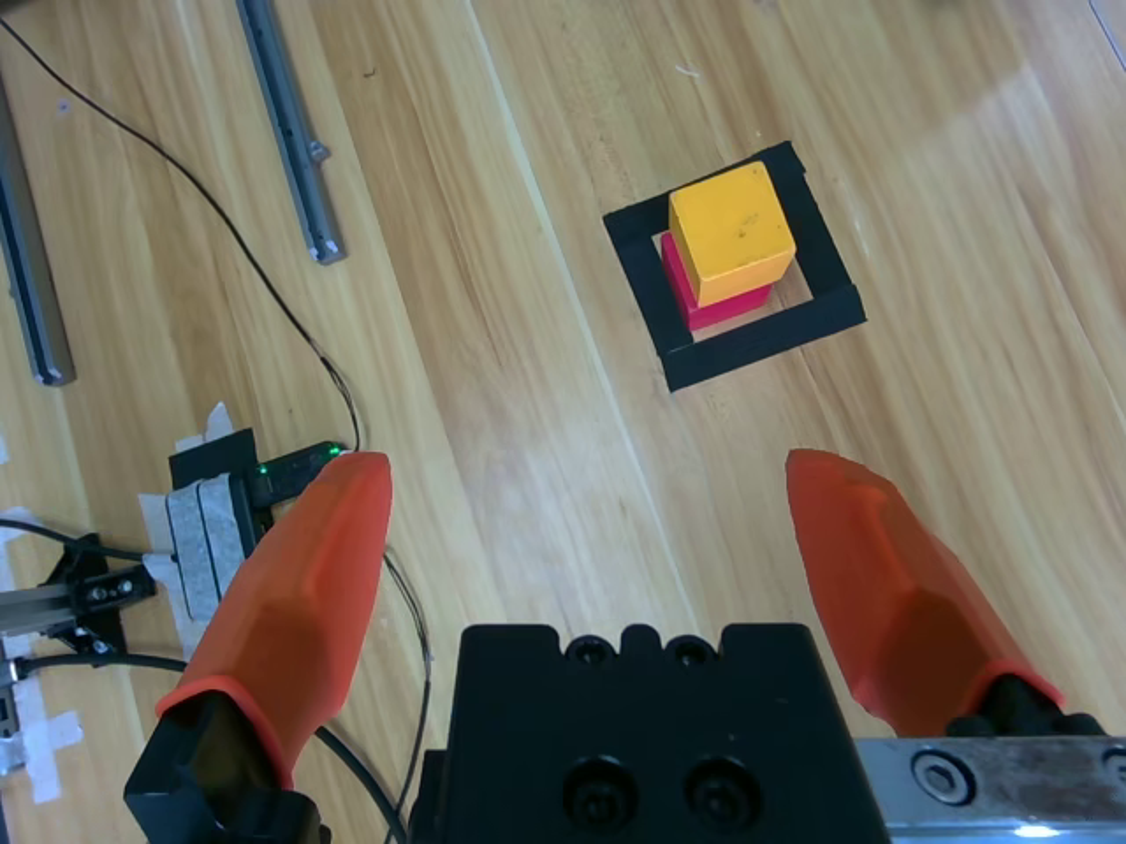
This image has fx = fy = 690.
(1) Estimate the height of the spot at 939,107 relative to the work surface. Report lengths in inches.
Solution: 0.0
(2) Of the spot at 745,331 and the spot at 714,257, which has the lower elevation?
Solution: spot at 745,331
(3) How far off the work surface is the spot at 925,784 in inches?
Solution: 10.7
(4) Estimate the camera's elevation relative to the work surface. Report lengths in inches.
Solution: 13.9
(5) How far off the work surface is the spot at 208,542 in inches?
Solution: 0.8
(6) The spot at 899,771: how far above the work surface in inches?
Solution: 10.7
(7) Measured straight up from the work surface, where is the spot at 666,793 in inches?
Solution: 11.3
